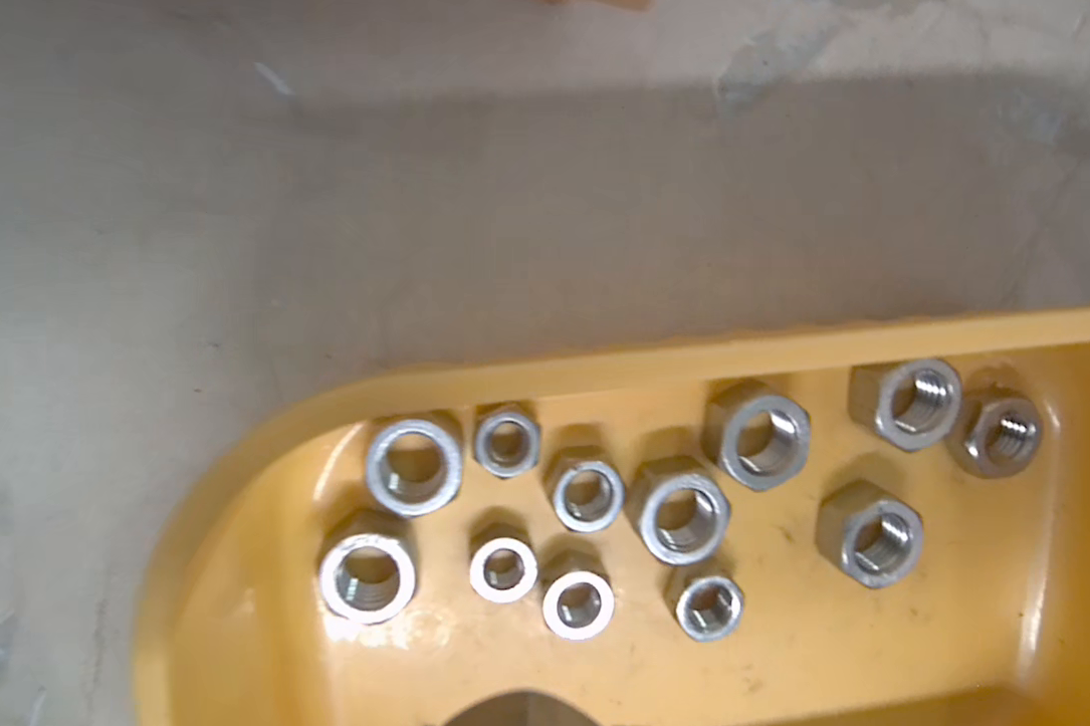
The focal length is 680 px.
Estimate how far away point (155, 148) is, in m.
0.151
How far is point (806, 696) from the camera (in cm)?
20.2
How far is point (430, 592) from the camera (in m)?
0.180
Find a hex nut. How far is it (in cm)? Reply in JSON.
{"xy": [905, 402], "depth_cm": 18.1}
